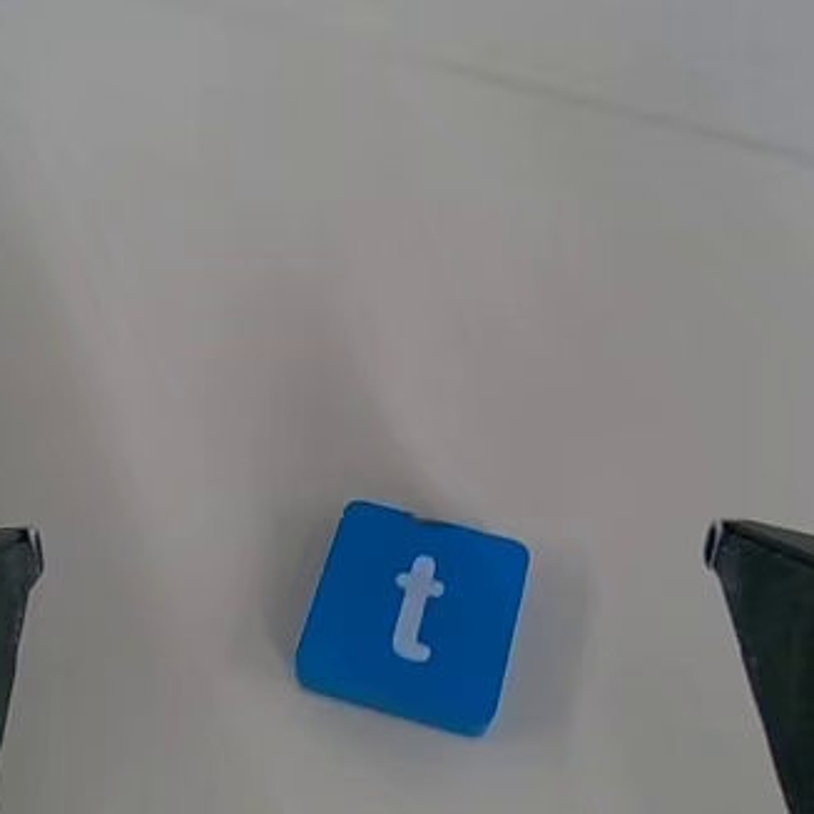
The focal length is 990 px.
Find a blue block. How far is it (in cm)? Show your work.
Location: (411, 621)
Opposite edges: (318, 591), (510, 643)
Size in pixels = √((510 - 318)² + (643 - 591)²) = 199 px
Real size ≈ 3.3 cm
Depth = focal length × real size / size in pixels = 990 × 3.3 / 199 = 16.4 cm
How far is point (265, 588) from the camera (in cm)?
17.6
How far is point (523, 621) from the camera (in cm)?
17.3
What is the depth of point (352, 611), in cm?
16.3
